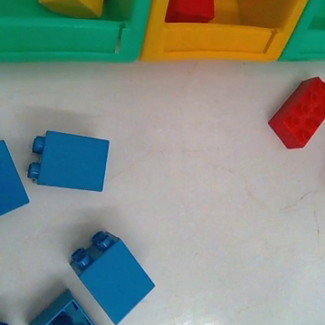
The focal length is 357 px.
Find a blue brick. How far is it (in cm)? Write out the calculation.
Position in the image: (69, 161)
Edges: (41, 157), (106, 165)
Size in pixels = √((106 - 41)² + (165 - 157)²) = 65 px
Actual size ≈ 3.8 cm
Depth = focal length × actual size / size in pixels = 357 × 3.8 / 65 = 20.9 cm
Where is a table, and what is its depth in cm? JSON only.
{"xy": [221, 196], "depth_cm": 28.4}
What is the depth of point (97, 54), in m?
0.225
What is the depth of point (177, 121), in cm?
27.9
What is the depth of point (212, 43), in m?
0.255
